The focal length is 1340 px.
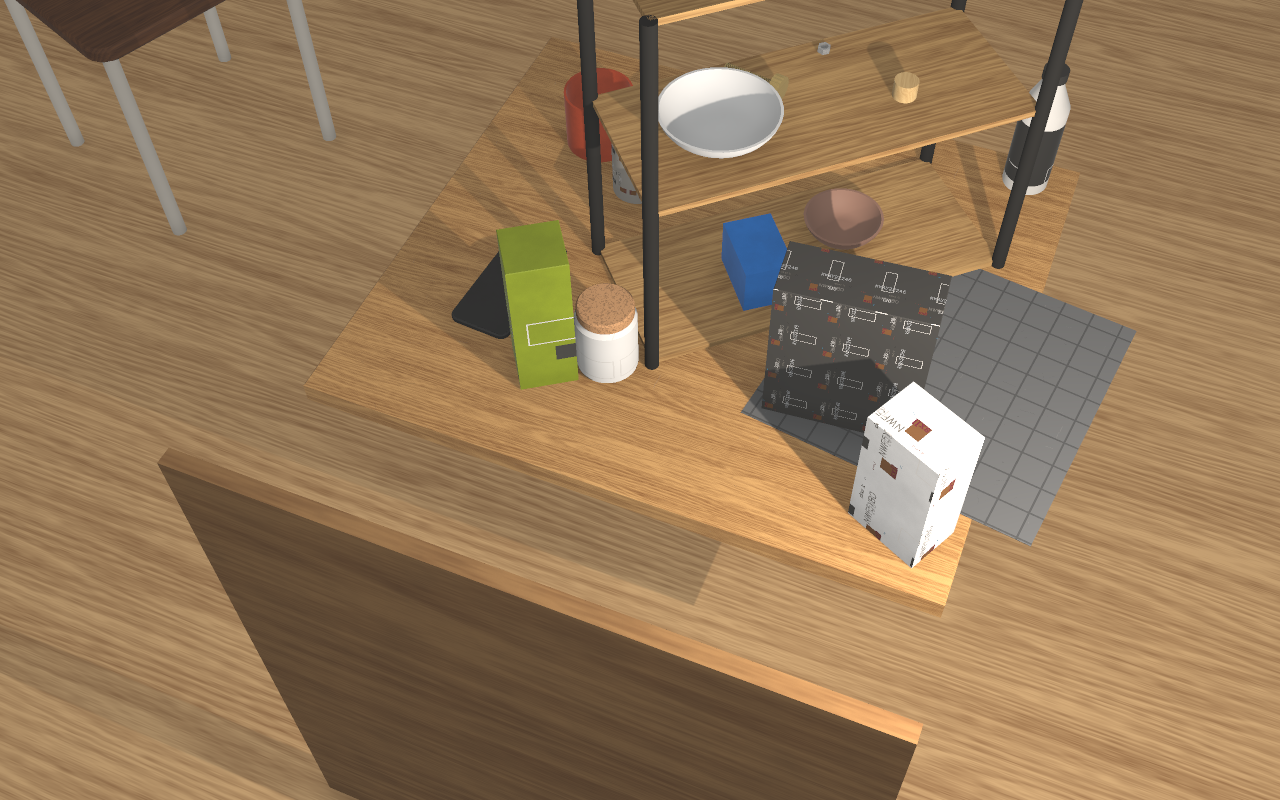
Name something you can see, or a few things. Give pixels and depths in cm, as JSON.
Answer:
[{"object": "box", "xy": [913, 473], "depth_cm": 126.3}, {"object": "bowl", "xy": [720, 112], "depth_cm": 142.3}]

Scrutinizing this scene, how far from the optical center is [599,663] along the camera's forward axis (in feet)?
4.14

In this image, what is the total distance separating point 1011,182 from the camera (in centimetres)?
168.5

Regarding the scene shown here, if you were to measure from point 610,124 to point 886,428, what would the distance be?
0.44m

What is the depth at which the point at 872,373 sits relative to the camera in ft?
4.55

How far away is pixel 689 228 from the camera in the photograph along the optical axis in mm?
1650

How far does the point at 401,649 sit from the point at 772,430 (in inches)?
18.36

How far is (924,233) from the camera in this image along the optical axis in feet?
5.38

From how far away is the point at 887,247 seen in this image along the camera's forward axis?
5.336 ft

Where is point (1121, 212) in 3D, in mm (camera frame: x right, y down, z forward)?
(967, -377, 2692)

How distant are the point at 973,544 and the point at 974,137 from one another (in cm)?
100.6

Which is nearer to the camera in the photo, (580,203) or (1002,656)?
(580,203)

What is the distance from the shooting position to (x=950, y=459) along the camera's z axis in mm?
1239

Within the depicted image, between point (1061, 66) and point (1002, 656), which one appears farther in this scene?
point (1002, 656)

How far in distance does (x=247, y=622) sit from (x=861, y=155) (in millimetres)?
879

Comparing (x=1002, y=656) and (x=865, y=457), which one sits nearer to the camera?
(x=865, y=457)

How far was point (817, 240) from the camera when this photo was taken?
1.64m

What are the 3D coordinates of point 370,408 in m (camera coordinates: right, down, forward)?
(-0.302, 0.010, 1.501)
